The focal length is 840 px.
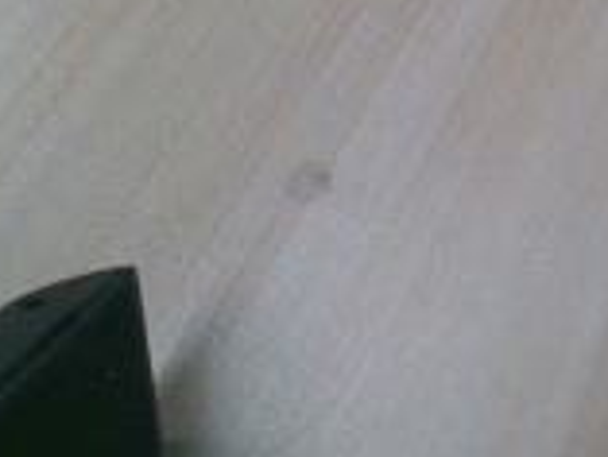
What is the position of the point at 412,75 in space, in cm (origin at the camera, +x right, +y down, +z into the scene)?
(1.6, -2.2, 12.1)

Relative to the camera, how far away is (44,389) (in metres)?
0.073

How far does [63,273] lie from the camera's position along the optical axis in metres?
0.115

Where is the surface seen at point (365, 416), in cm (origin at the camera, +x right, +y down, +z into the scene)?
(0.8, 2.2, 9.9)

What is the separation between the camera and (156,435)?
9.7 centimetres

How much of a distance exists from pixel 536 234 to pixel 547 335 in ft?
0.046

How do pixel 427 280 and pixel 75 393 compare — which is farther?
pixel 427 280

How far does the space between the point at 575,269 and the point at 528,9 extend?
0.143ft

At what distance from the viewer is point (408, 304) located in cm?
10.5

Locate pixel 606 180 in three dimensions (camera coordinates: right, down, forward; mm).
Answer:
(41, -7, 108)

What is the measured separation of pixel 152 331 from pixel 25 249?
0.071ft

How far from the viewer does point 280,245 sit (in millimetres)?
112

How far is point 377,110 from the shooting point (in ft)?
0.391

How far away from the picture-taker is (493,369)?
9.9cm

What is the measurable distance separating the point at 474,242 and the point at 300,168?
0.026 meters

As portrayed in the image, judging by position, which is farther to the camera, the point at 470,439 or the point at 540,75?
the point at 540,75

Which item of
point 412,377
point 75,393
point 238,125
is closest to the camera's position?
point 75,393

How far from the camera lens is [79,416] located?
0.078 metres

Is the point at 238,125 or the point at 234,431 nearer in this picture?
the point at 234,431

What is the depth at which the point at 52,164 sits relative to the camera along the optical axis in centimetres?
12.4

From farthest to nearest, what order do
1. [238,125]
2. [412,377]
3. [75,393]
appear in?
[238,125], [412,377], [75,393]

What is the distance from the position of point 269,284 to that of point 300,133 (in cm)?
2.3
